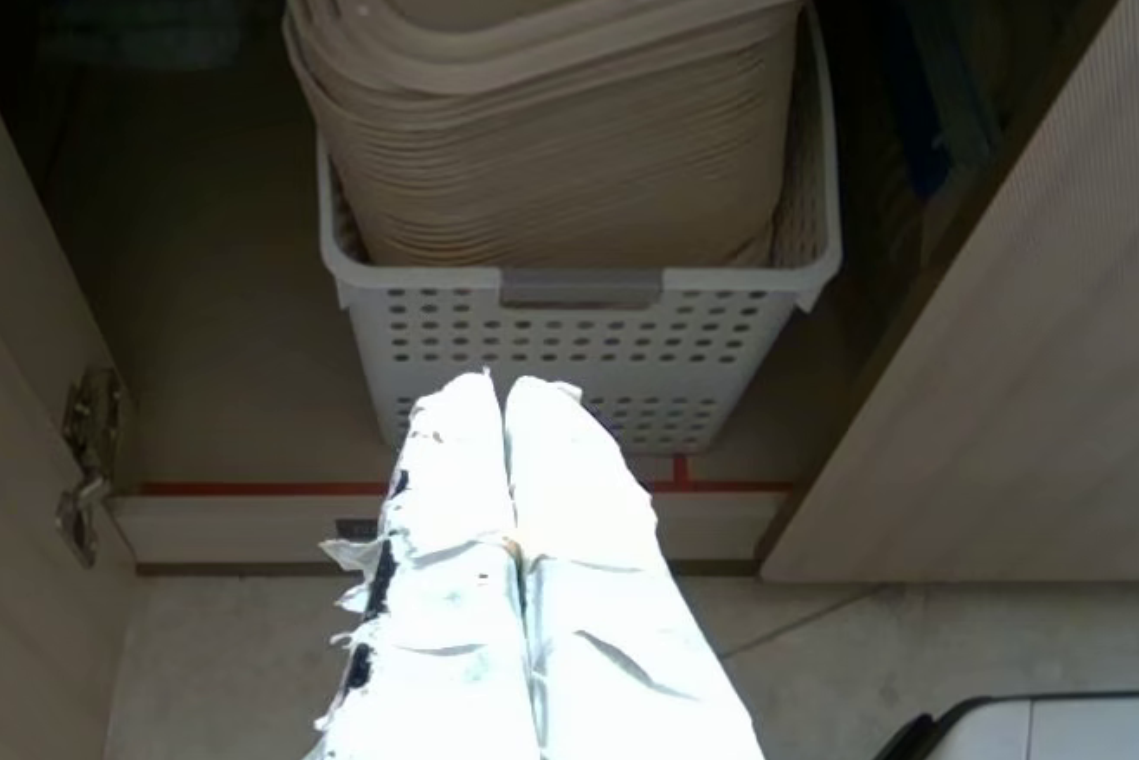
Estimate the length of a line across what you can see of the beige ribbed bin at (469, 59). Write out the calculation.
Real span ≈ 22.6 cm
Edges: (293, 59), (793, 59)
Apparent span = 793 - 293 = 500 px
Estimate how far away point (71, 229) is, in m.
0.83
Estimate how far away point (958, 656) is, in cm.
72.8
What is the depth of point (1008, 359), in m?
0.48
